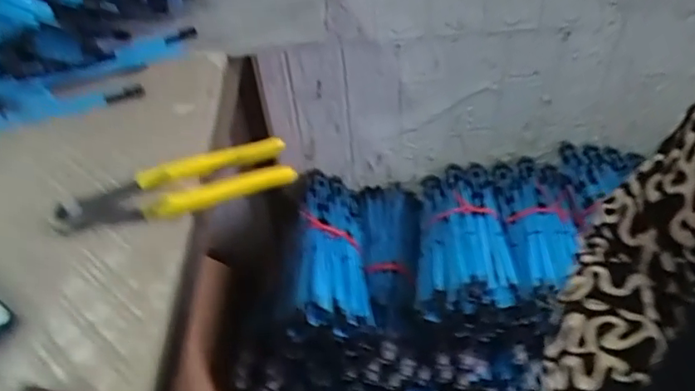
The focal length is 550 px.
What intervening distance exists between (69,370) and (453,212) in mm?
564

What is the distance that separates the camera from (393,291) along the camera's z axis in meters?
0.763

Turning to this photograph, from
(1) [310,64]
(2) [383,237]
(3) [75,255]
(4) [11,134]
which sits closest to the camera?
(3) [75,255]

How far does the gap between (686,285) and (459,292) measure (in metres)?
0.385

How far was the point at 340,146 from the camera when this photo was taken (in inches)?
35.62

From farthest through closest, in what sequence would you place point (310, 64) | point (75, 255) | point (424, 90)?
point (424, 90)
point (310, 64)
point (75, 255)

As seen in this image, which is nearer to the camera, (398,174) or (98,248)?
(98,248)

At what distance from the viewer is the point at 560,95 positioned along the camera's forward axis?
81.6 cm

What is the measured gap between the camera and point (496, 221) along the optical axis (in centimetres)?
78.0

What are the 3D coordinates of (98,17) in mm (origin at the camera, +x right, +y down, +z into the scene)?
(-252, -181, 564)

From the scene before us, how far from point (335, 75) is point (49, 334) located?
52.9cm

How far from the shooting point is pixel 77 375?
30.8 centimetres

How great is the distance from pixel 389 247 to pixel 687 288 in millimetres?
596

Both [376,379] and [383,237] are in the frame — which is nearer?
[376,379]

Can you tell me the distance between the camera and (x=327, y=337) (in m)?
0.707

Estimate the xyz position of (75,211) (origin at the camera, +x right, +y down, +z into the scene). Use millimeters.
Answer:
(-188, 11, 388)

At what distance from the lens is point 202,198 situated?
1.280ft

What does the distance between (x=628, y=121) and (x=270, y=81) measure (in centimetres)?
56.3

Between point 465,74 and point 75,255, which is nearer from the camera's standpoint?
point 75,255

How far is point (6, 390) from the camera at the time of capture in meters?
0.305

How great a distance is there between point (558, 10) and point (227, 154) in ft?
1.747

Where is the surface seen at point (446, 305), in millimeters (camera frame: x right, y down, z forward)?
(124, 137, 693)

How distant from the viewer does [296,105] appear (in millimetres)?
829
